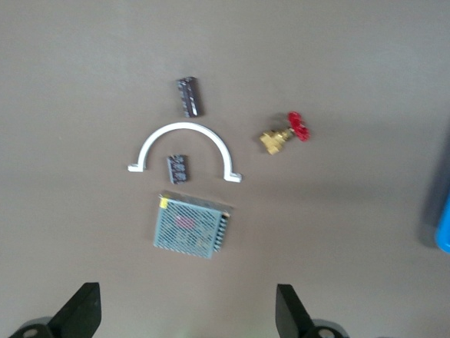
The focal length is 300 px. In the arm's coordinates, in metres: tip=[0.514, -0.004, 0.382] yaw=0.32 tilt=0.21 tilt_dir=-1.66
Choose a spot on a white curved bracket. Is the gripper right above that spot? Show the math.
White curved bracket: pixel (229, 176)
Where the gripper would land: (218, 162)
Offset right in the image: about 0.019 m
Offset up in the image: about -0.019 m
Image right, in the arm's axes = (cos(yaw), sin(yaw)) = (cos(0.32), sin(0.32)) = (0.949, 0.315)
Image up, in the arm's axes = (-sin(yaw), cos(yaw)) = (-0.315, 0.949)
Move = offset right * image right + offset up * image up = 0.019 * (0.949, 0.315) + (-0.019) * (-0.315, 0.949) = (0.024, -0.012) m
Goal = tip + move = (0.514, -0.004) + (0.024, -0.012) = (0.538, -0.016) m
Distance to move = sqrt(0.024^2 + (-0.012)^2) = 0.027 m
Lined up (within 0.02 m)? 0.027 >= 0.02, so no
